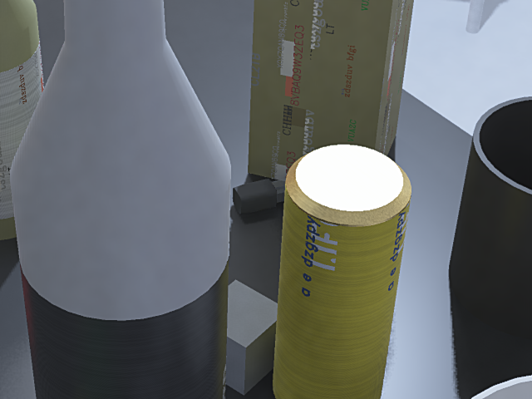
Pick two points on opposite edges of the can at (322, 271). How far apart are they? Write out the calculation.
True span: about 5.1 cm
Edge pixels: (280, 269), (398, 277)
Span in pixels = sqrt((398 - 280)^2 + (277 - 269)^2) = 118 px
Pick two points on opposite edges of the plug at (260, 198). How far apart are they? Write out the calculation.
True span: about 1.6 cm
Edge pixels: (257, 182), (263, 208)
Span in pixels = sqrt((263 - 257)^2 + (208 - 182)^2) = 27 px
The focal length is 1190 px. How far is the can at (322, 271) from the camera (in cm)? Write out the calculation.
Depth = focal length * true span / span in pixels = 1190 * 5.1 / 118 = 51.4 cm
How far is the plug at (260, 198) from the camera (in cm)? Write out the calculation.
Depth = focal length * true span / span in pixels = 1190 * 1.6 / 27 = 70.5 cm
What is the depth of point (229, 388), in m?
0.58
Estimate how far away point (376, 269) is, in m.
0.50
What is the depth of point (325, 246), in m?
0.49
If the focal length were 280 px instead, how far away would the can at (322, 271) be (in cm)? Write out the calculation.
Depth = focal length * true span / span in pixels = 280 * 5.1 / 118 = 12.1 cm
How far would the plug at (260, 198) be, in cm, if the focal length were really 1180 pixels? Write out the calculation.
Depth = focal length * true span / span in pixels = 1180 * 1.6 / 27 = 69.9 cm
